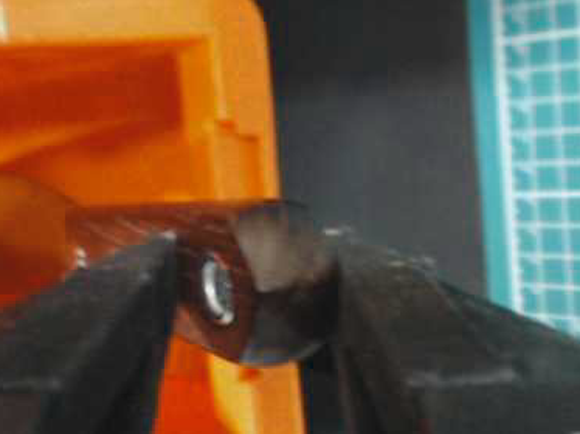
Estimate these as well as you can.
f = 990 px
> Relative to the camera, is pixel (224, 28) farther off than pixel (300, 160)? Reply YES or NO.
NO
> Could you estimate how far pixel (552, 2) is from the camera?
about 31.9 cm
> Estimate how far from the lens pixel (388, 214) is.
about 37.7 cm
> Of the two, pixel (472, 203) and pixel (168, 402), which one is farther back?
pixel (472, 203)
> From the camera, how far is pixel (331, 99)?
about 39.2 cm
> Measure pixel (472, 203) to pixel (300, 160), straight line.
about 8.4 cm
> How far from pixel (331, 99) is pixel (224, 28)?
about 19.7 cm
